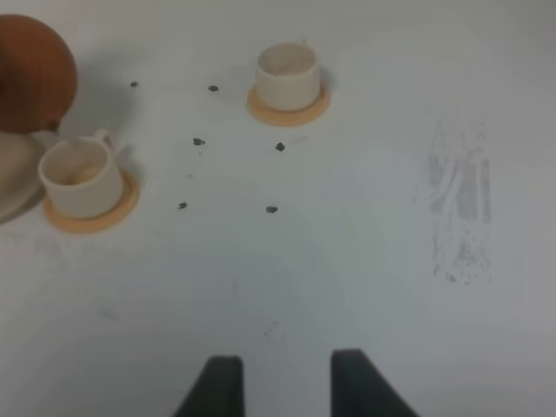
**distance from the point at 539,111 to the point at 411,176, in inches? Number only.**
4.8

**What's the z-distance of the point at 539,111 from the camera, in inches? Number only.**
18.7

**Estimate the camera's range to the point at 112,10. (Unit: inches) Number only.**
24.2

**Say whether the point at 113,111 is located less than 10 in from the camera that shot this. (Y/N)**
N

